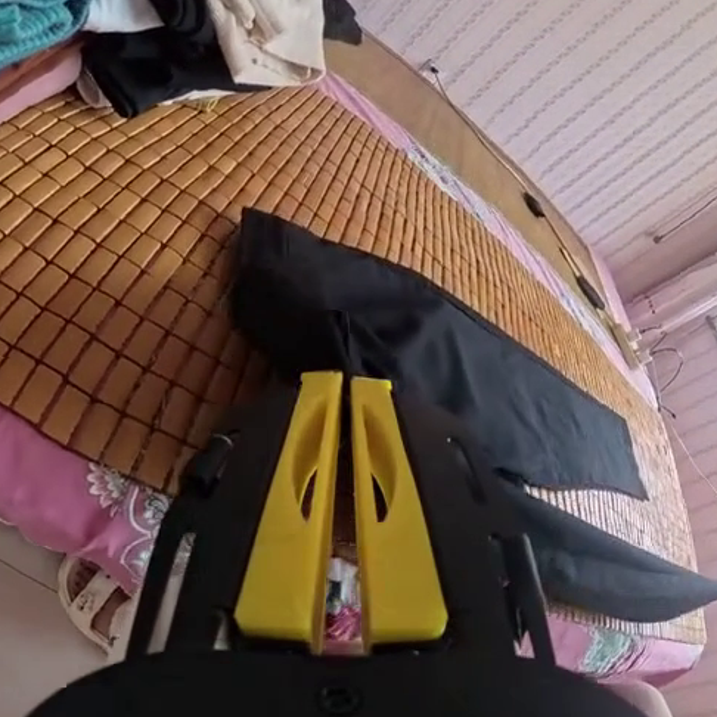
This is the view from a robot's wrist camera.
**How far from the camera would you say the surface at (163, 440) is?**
Looks like 31.0 cm.

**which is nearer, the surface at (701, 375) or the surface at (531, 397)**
The nearer one is the surface at (531, 397).

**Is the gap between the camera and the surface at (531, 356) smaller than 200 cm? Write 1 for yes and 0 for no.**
1

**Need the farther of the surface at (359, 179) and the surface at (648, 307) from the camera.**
The surface at (648, 307), by depth.

